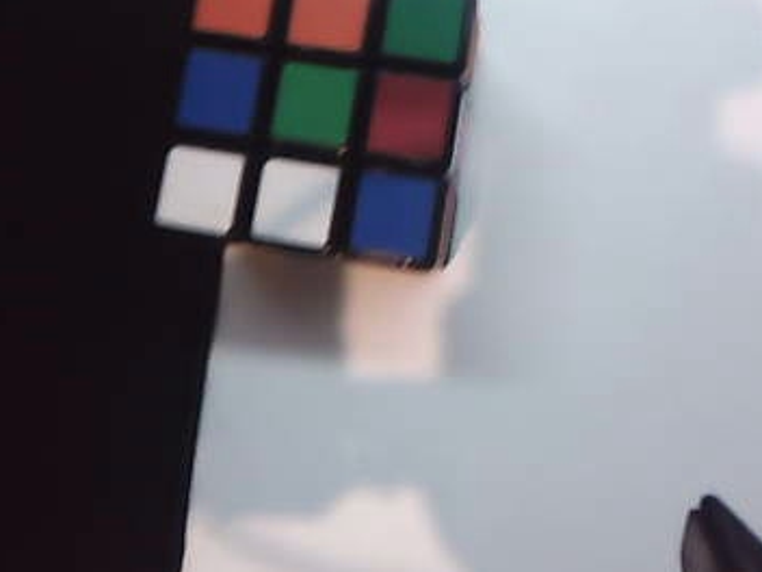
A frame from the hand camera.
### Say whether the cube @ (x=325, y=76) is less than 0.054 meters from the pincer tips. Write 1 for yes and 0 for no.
0

